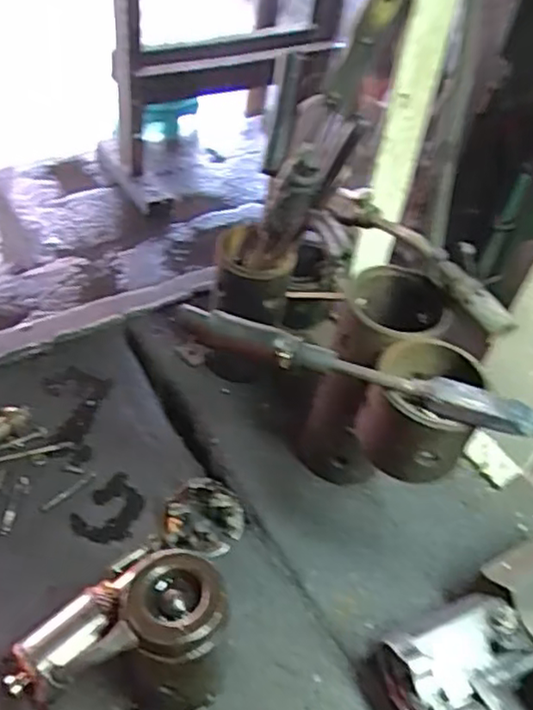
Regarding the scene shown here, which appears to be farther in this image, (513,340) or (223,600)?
(513,340)

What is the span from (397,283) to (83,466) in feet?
1.242

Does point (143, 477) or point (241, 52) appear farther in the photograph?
point (241, 52)

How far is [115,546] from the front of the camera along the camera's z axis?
633mm

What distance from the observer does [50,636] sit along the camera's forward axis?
20.57 inches

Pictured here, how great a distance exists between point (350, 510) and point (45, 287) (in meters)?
2.098

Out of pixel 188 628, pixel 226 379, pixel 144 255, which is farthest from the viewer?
pixel 144 255

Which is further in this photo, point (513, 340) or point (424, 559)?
point (513, 340)

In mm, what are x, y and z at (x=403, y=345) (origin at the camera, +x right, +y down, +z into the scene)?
(110, -7, 524)

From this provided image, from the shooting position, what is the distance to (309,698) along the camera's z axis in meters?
0.555

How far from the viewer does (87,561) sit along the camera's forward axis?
0.616 m

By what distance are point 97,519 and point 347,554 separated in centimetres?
25.0

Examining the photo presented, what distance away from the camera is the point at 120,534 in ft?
2.109

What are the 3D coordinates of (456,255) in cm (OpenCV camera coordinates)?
(15.8, -8.3, 54.2)

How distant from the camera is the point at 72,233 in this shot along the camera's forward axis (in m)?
2.729

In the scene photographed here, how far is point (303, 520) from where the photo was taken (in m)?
0.668

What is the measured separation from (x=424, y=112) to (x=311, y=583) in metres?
0.460

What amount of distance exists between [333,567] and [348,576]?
17 mm

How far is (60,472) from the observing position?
68.2 centimetres

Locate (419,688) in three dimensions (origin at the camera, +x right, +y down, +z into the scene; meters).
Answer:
(0.116, 0.253, 0.501)

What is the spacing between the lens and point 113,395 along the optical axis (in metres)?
0.754

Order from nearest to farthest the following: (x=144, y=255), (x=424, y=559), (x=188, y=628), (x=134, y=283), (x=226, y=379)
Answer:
1. (x=188, y=628)
2. (x=424, y=559)
3. (x=226, y=379)
4. (x=134, y=283)
5. (x=144, y=255)

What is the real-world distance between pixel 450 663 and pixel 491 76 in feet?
5.229
